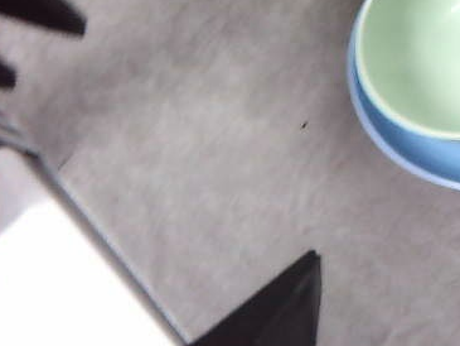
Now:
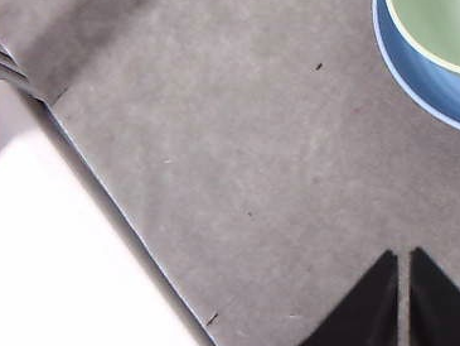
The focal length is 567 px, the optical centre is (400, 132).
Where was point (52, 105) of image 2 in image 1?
[58, 170]
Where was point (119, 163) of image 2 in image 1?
[124, 223]
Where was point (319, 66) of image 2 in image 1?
[304, 124]
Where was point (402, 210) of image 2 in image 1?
[386, 253]
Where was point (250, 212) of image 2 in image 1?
[248, 263]
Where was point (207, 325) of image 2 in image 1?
out of view
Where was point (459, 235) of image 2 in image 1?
[437, 273]
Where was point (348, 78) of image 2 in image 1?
[331, 136]
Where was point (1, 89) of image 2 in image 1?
[7, 158]
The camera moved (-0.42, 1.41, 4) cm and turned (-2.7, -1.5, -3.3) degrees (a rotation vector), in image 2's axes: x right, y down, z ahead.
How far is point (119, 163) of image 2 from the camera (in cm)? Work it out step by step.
In image 1: (124, 223)
Lens distortion: small
Without the rotation = (124, 223) rotated by (2.7, 1.5, 3.3) degrees = (140, 180)
Shift in x = 140 - 119 = 21 px
Pixels from centre = 140 - 400 = -260 px
Depth = (focal length · move right - pixels from centre · move ahead) / shift = (567 · (-0.42) - (-260) · 4) / 21 = (-238.14 - (-1040)) / 21 = 801.86 / 21 = 38.2 cm
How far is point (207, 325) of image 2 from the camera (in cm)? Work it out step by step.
In image 1: out of view, so can't triangulate
Depth by eye ≈ 31.4 cm
